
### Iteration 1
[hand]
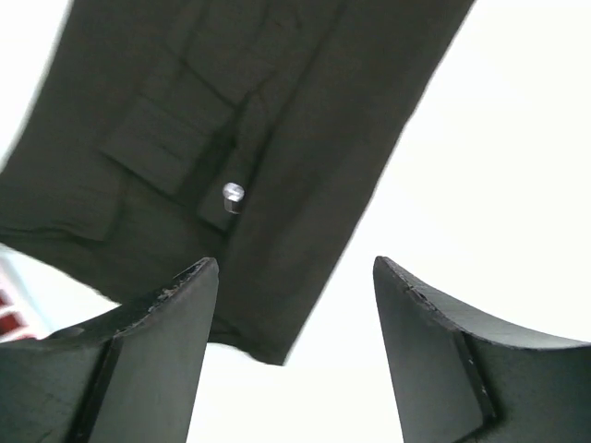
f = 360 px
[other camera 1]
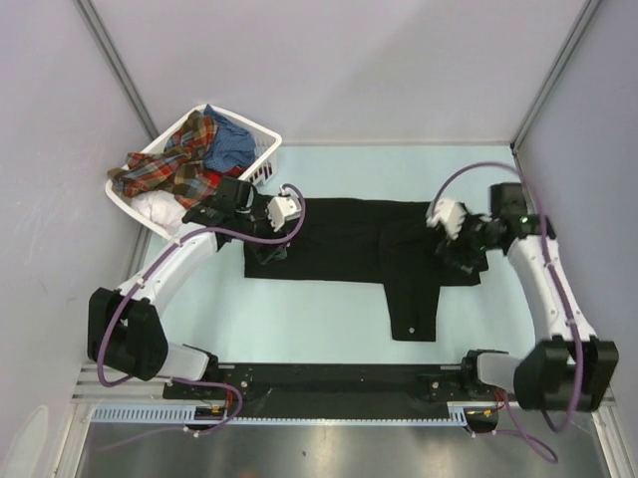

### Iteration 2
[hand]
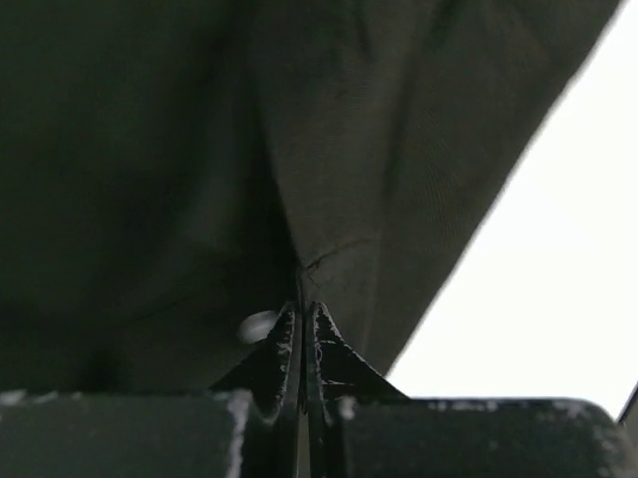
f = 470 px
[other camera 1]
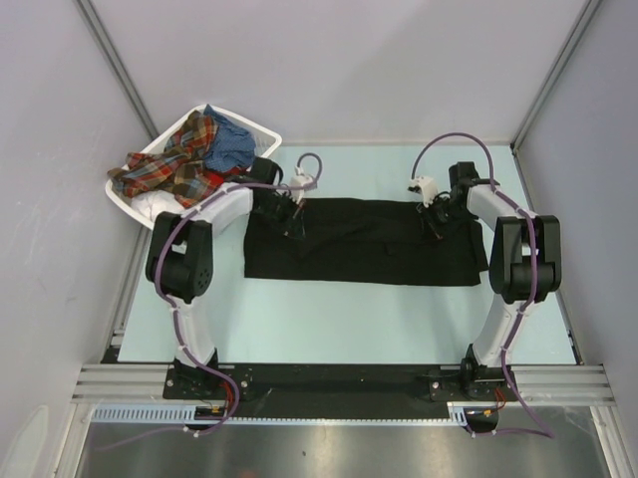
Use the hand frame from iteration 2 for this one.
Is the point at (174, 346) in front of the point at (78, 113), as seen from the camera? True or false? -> false
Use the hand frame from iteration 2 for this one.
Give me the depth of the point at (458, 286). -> Roughly 9.5 inches.
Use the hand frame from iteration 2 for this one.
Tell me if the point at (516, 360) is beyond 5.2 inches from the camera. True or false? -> true
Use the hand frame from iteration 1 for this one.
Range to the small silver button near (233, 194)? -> The camera is 9.7 inches from the small silver button near (233, 194).
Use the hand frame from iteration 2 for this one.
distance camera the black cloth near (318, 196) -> 7.3 inches from the camera.
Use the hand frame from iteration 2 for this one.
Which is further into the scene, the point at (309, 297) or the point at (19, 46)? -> That's the point at (309, 297).
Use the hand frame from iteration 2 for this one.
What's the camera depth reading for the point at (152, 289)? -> I'd estimate 6.5 inches.
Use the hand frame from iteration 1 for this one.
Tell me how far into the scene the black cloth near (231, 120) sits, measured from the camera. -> The camera is 10.3 inches from the black cloth near (231, 120).
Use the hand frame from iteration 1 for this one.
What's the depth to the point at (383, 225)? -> About 10.9 inches from the camera.
